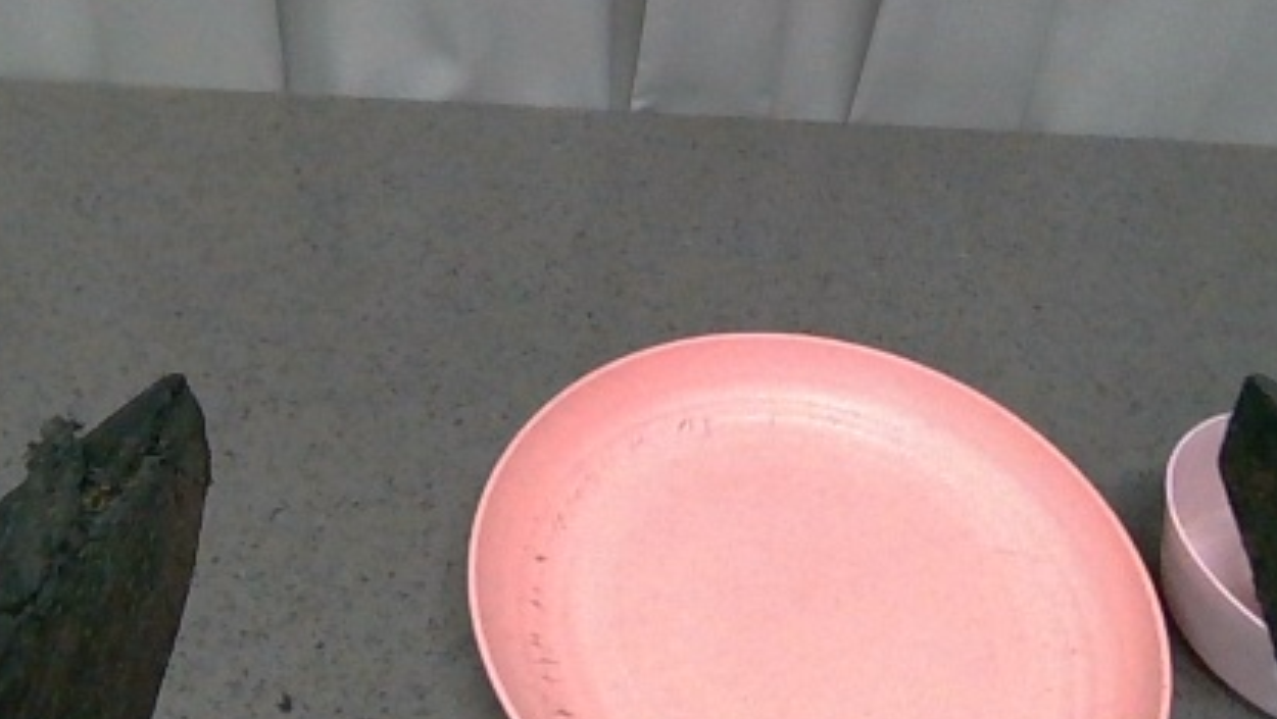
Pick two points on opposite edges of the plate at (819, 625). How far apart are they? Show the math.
Real size ≈ 22.2 cm
Edge pixels: (476, 621), (1162, 621)
Size in the image = 1162 - 476 = 686 px
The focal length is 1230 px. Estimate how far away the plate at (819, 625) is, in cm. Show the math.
Distance = focal length · real size / size in the image = 1230 · 22.2 / 686 = 39.8 cm
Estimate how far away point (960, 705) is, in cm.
38.7
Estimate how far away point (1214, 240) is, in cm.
63.2
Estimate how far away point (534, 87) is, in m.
0.708
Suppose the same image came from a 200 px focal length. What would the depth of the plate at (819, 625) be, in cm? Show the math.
Distance = focal length · real size / size in the image = 200 · 22.2 / 686 = 6.5 cm
